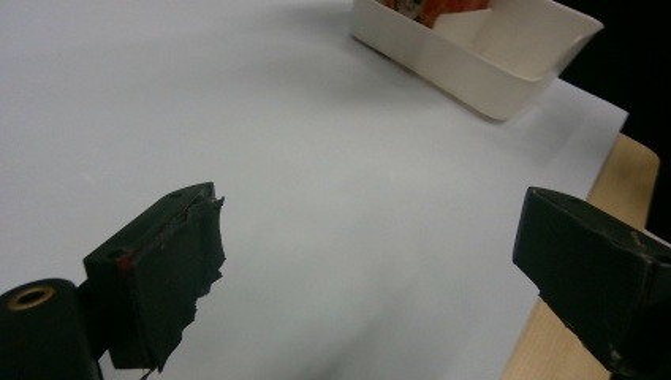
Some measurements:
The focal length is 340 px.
Estimate depth: the point at (435, 233).
[a] 46.0 cm
[b] 22.3 cm
b
Please report the distance between the lens and the point at (553, 92).
[a] 43.7 cm
[b] 162.9 cm
[c] 105.1 cm
[d] 67.8 cm
a
distance camera the point at (209, 73)
[a] 7.6 cm
[b] 14.8 cm
[c] 29.0 cm
c
